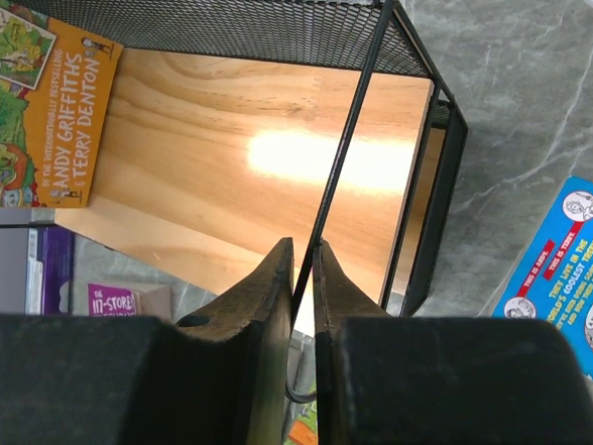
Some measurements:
Input: Figure out whether the blue book seen at (570, 281) lies left or right of the hand.
Output: right
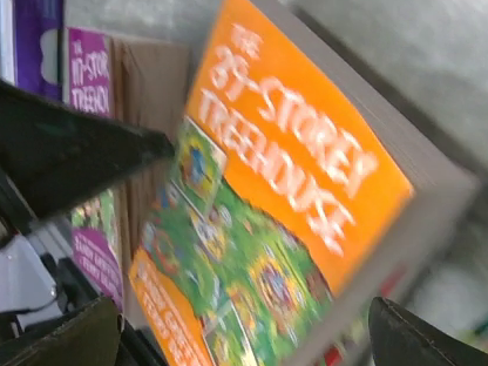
Input: Figure out whether the book seen at (305, 196) lies left or right of the hand.
Output: right
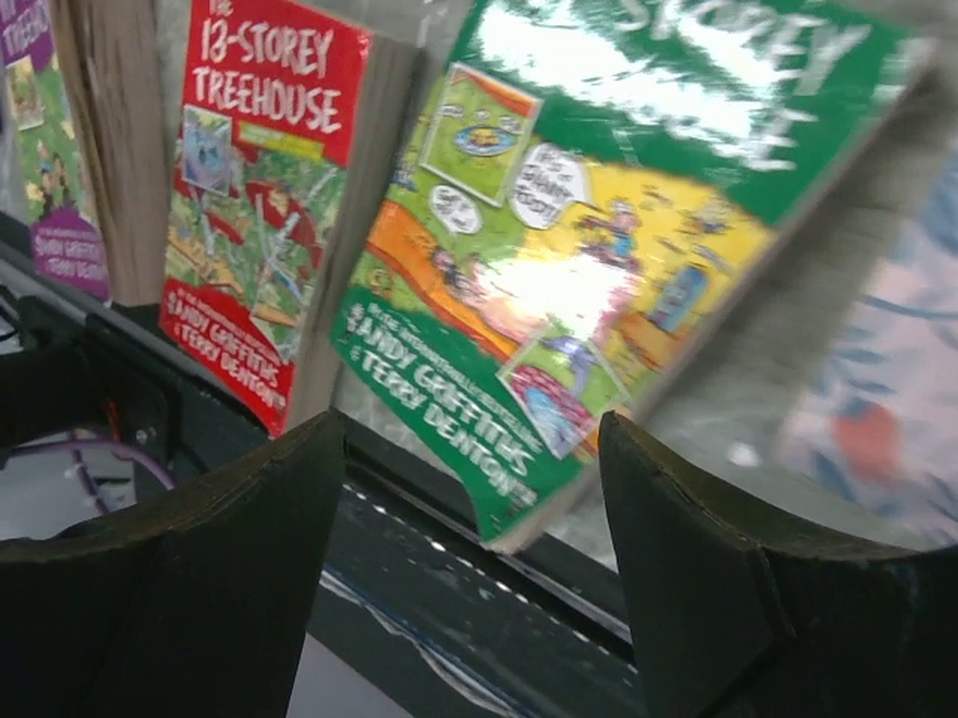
Input: Figure out whether the book seen at (603, 172) lies left or right of the hand.
Output: right
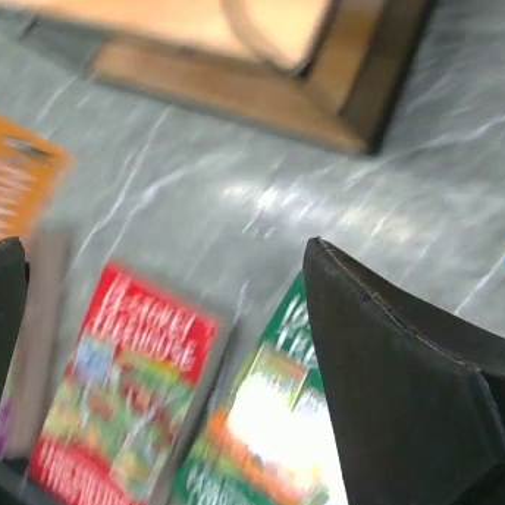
Input: Figure out whether the book seen at (134, 388) lies left or right of the hand.
Output: left
